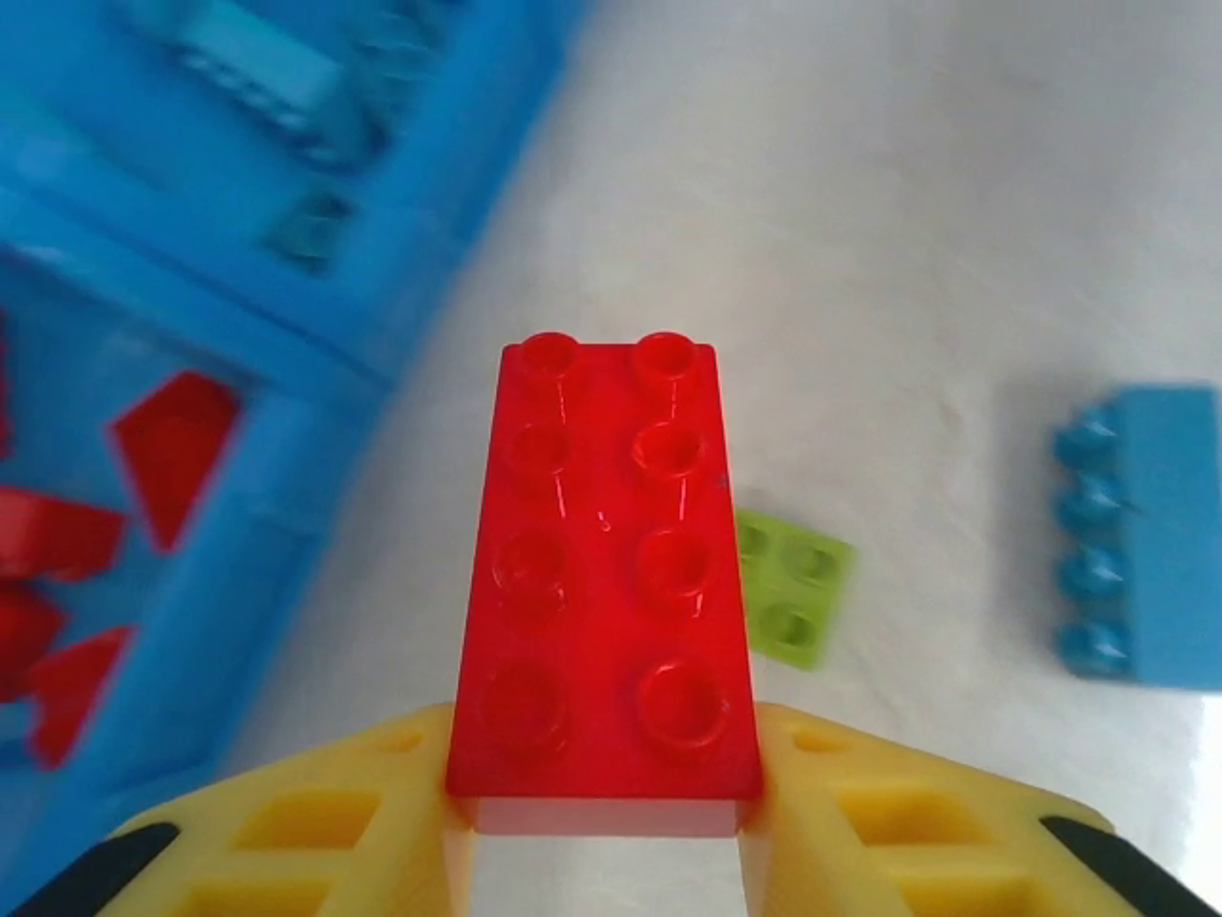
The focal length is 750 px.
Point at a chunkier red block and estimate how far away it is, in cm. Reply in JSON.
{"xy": [604, 715], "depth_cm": 7.8}
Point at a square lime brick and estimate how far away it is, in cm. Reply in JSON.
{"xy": [795, 568], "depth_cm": 17.8}
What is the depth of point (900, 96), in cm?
22.2
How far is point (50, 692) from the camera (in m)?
0.212
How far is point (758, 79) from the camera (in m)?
0.235
